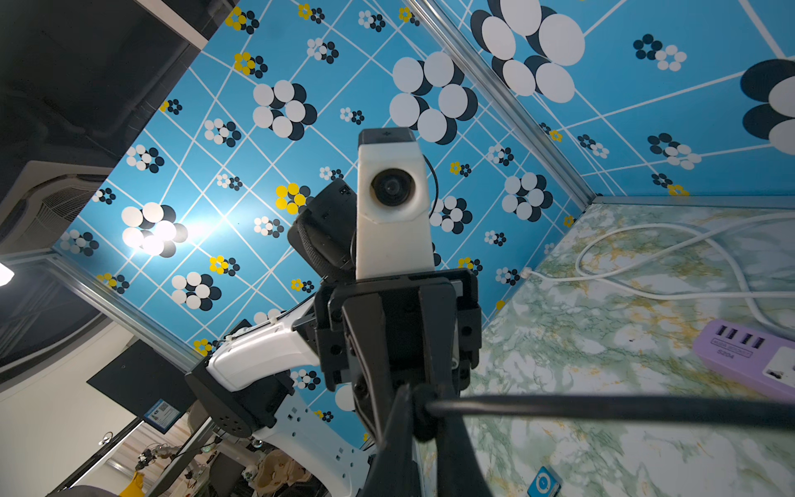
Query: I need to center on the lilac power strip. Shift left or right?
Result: right
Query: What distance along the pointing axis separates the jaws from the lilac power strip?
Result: 15.8cm
